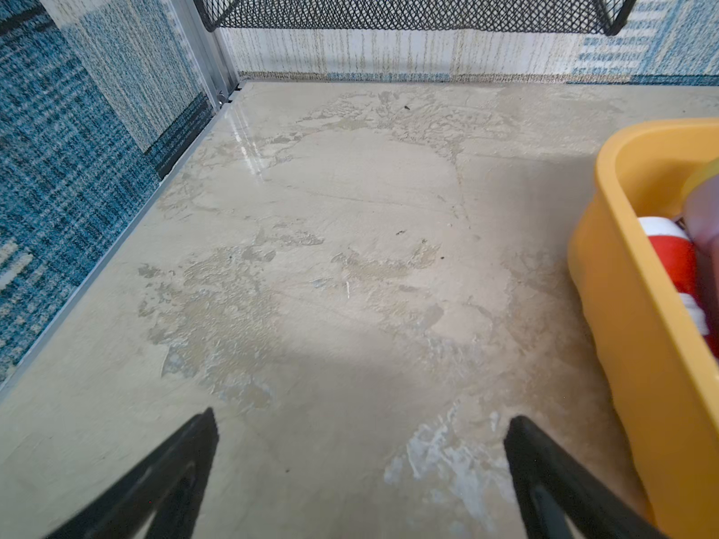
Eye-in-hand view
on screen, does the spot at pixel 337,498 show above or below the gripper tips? Below.
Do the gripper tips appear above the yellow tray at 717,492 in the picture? Yes.
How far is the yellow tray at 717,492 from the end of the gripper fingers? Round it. About 10 cm.
